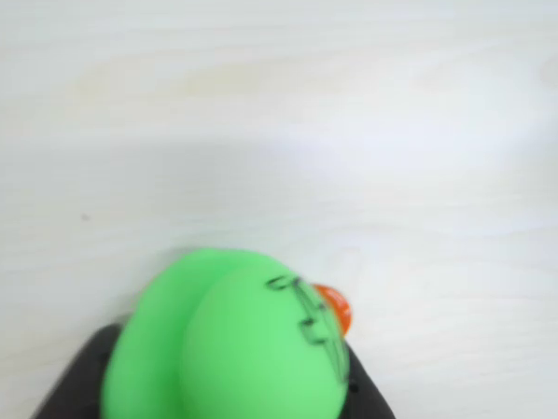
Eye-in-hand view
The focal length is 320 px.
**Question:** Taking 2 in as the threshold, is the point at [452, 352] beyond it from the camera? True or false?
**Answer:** True

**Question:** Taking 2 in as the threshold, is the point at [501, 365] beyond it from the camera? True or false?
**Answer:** True

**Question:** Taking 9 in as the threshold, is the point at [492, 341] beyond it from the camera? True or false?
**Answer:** False

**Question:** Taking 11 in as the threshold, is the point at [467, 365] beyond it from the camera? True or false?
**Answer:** False

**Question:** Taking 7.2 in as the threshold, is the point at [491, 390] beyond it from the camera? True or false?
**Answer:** False

